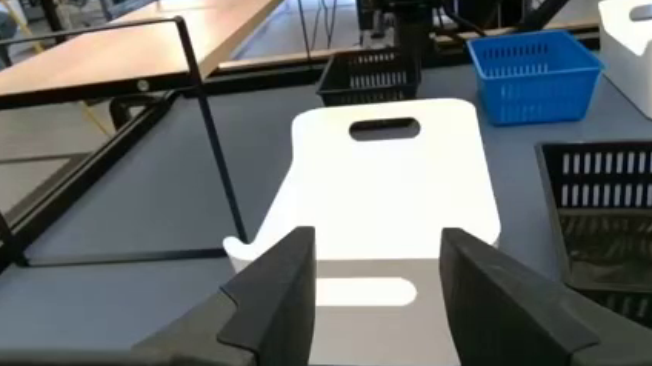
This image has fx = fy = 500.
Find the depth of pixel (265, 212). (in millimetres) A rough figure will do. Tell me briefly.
Roughly 445 mm from the viewpoint.

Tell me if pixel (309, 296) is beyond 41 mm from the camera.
Yep

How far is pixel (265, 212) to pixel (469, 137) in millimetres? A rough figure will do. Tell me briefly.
190 mm or so.

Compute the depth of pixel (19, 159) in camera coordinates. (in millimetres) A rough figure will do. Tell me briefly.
Estimated at 3167 mm.

